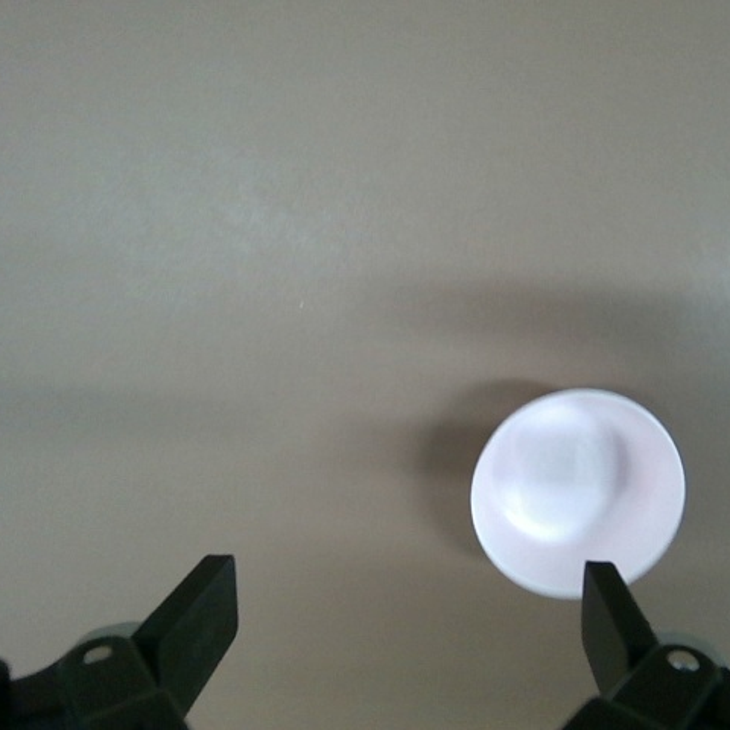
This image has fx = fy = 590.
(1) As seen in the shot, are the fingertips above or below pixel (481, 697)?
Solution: Above.
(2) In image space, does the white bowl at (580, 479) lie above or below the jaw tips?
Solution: Above.
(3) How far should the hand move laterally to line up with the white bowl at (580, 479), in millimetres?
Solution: Right: 91 millimetres.
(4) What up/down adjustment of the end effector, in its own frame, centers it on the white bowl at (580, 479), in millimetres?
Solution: Down: 21 millimetres.
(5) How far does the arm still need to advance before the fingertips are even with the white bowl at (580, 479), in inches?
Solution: 7.6 inches.
